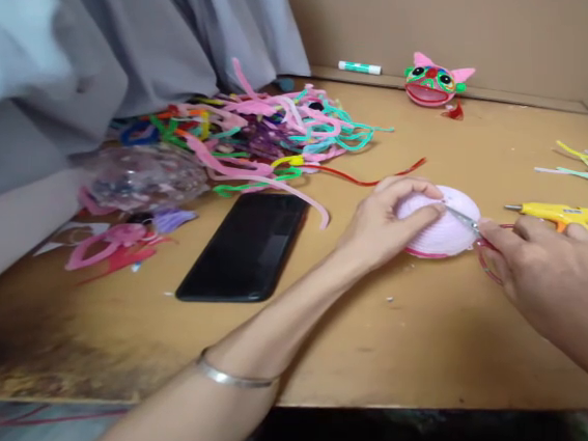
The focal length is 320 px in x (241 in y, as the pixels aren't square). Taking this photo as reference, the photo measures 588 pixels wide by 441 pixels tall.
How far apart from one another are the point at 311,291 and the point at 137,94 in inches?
12.17

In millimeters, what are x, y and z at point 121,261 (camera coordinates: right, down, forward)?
(-153, 49, 435)

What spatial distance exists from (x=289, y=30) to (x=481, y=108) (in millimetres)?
417

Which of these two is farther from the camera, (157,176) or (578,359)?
(157,176)

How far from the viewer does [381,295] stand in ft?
1.139

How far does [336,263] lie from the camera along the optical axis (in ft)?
0.910

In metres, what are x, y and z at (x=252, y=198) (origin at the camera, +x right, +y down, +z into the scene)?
(-0.045, -0.037, 0.455)

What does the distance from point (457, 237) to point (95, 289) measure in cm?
34.4

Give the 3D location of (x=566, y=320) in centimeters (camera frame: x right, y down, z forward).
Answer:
(15.5, 8.4, 16.1)

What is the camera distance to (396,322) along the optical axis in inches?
12.69

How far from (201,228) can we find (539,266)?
0.367 m

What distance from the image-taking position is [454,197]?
29.2 centimetres

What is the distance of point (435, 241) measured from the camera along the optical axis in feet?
0.973

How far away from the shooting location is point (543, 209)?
0.356 m

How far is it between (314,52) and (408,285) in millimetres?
712

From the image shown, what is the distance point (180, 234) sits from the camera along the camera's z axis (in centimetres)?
44.8

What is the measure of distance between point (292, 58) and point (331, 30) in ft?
0.766

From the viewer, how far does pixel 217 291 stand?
37.6 centimetres

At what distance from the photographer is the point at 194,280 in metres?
0.385
